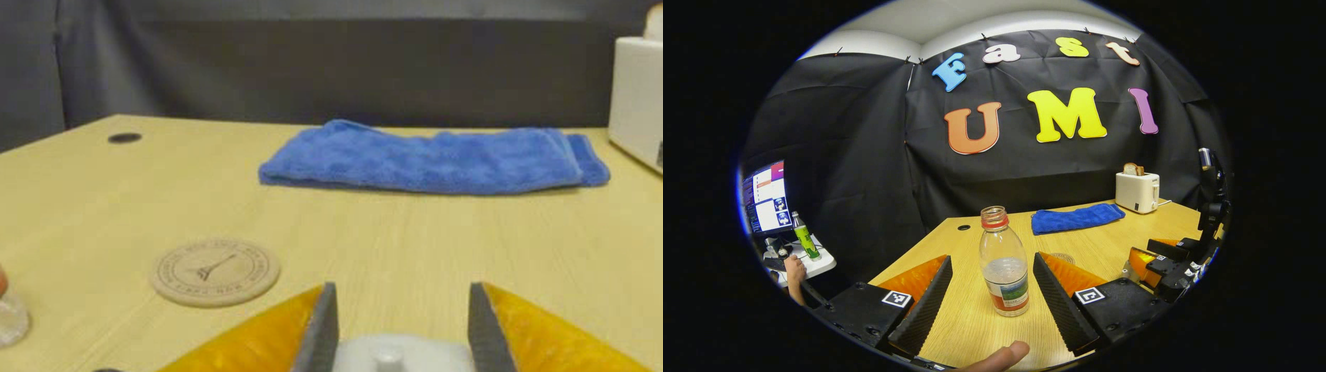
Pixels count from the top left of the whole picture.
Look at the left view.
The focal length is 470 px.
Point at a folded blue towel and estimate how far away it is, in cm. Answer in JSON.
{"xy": [433, 156], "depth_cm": 52.1}
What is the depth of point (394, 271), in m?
0.31
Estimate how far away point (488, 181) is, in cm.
46.8
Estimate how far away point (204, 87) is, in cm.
85.9
